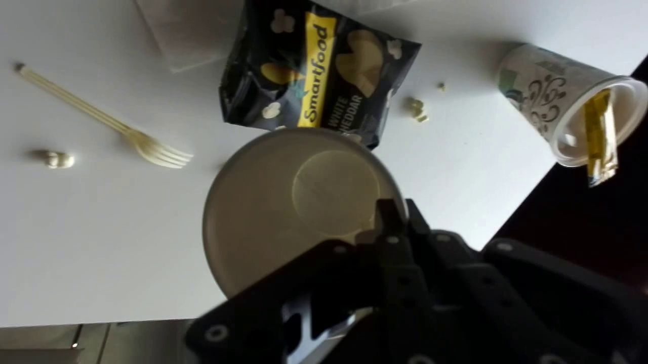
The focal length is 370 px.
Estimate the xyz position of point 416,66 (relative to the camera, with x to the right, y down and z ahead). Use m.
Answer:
(0.095, -0.125, 0.394)

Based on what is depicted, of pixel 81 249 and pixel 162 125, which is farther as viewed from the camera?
pixel 81 249

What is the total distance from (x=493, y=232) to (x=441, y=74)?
0.359 metres

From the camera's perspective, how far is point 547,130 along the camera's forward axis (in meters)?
0.354

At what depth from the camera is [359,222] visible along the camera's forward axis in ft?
0.654

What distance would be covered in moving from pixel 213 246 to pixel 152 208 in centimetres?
28.3

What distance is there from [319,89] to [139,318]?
0.452 meters

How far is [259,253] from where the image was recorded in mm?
194

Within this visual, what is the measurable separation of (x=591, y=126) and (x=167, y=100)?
40.2 centimetres

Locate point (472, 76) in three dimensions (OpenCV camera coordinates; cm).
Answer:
(16.5, -12.2, 42.2)

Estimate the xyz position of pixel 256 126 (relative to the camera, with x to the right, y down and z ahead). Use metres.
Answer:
(-0.063, -0.051, 0.330)

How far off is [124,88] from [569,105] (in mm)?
396

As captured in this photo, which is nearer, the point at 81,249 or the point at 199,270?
the point at 81,249

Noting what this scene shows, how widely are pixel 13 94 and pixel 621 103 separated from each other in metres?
0.540

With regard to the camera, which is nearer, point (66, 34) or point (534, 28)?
point (66, 34)

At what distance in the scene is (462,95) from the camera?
43.5 centimetres

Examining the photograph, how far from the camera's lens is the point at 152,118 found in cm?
35.5

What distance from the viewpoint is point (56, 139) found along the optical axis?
0.344 metres

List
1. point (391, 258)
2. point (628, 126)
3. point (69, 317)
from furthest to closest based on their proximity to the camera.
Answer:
point (69, 317)
point (628, 126)
point (391, 258)

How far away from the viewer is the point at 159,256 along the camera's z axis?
0.480 metres

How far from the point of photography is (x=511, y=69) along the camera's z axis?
0.403 m

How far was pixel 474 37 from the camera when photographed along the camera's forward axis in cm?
38.9

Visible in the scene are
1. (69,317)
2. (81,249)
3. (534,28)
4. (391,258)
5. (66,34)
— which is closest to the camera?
(391,258)
